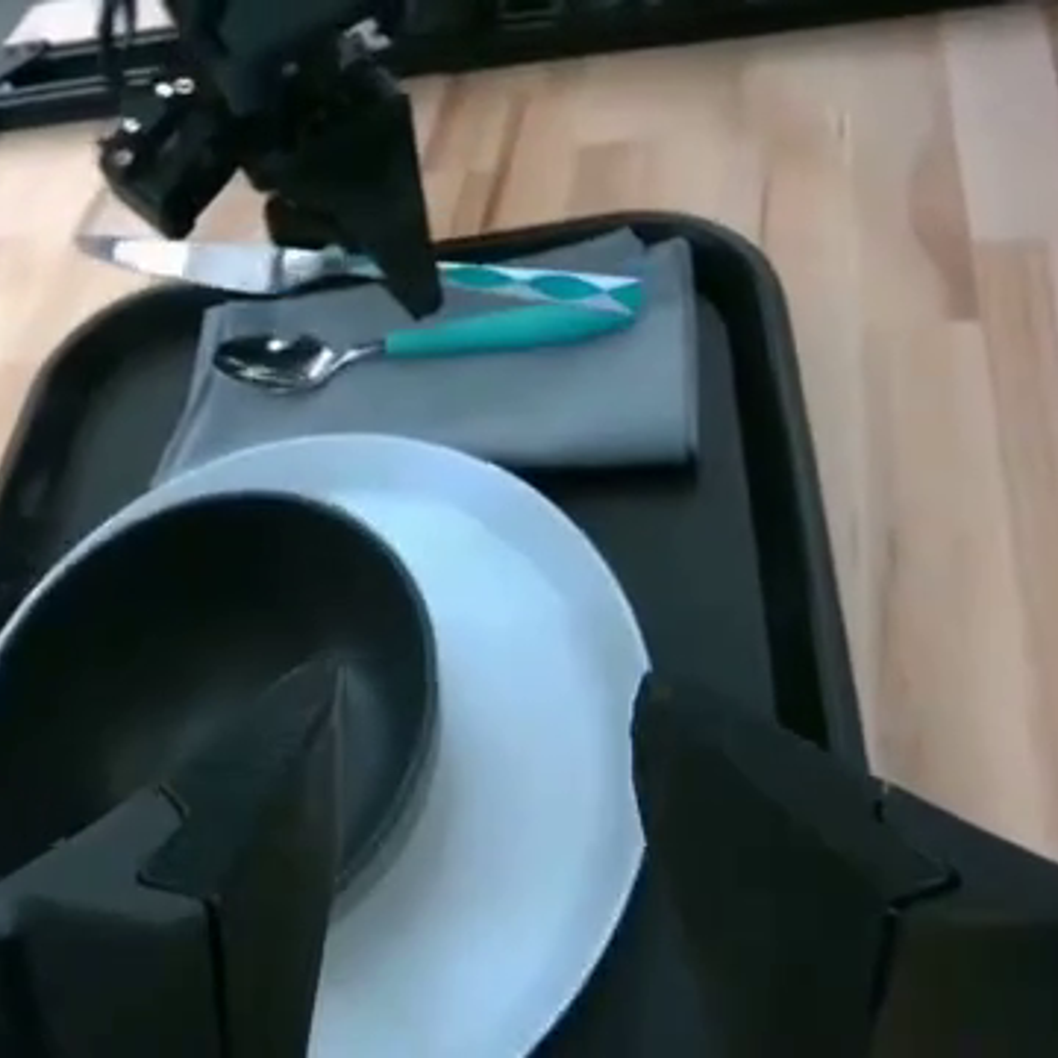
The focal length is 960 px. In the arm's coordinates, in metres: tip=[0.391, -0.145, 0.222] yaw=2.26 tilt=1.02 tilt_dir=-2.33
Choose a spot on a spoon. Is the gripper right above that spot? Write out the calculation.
Spoon: pixel (439, 318)
Where the gripper would land: (582, 1046)
Offset right in the picture ≈ -0.030 m
Offset up in the picture ≈ 0.290 m
Picture right, in the arm's axes = (cos(yaw), sin(yaw)) = (cos(2.26), sin(2.26)) = (-0.636, 0.772)
Picture up, in the arm's axes = (-sin(yaw), cos(yaw)) = (-0.772, -0.636)
Move = offset right × picture right + offset up × picture up = -0.030 × (-0.636, 0.772) + 0.290 × (-0.772, -0.636) = (-0.205, -0.208) m
Target = tip + move = (0.391, -0.145) + (-0.205, -0.208) = (0.186, -0.353) m
Distance to move = √((-0.205)² + (-0.208)²) = 0.292 m
Lined up (within 0.02 m)? 0.292 ≥ 0.02, so no
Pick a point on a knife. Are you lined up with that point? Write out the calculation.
Knife: pixel (236, 263)
Where the gripper would land: (582, 1046)
Offset right in the picture ≈ -0.131 m
Offset up in the picture ≈ 0.349 m
Picture right, in the arm's axes = (cos(yaw), sin(yaw)) = (cos(2.26), sin(2.26)) = (-0.636, 0.772)
Picture up, in the arm's axes = (-sin(yaw), cos(yaw)) = (-0.772, -0.636)
Move = offset right × picture right + offset up × picture up = -0.131 × (-0.636, 0.772) + 0.349 × (-0.772, -0.636) = (-0.186, -0.323) m
Target = tip + move = (0.391, -0.145) + (-0.186, -0.323) = (0.205, -0.468) m
Distance to move = √((-0.186)² + (-0.323)²) = 0.373 m
Lined up (within 0.02 m)? 0.373 ≥ 0.02, so no
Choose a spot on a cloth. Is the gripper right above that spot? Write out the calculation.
Cloth: pixel (465, 371)
Where the gripper would land: (582, 1046)
Offset right in the picture ≈ -0.020 m
Offset up in the picture ≈ 0.262 m
Picture right, in the arm's axes = (cos(yaw), sin(yaw)) = (cos(2.26), sin(2.26)) = (-0.636, 0.772)
Picture up, in the arm's axes = (-sin(yaw), cos(yaw)) = (-0.772, -0.636)
Move = offset right × picture right + offset up × picture up = -0.020 × (-0.636, 0.772) + 0.262 × (-0.772, -0.636) = (-0.190, -0.182) m
Target = tip + move = (0.391, -0.145) + (-0.190, -0.182) = (0.201, -0.327) m
Distance to move = √((-0.190)² + (-0.182)²) = 0.263 m
Lined up (within 0.02 m)? 0.263 ≥ 0.02, so no
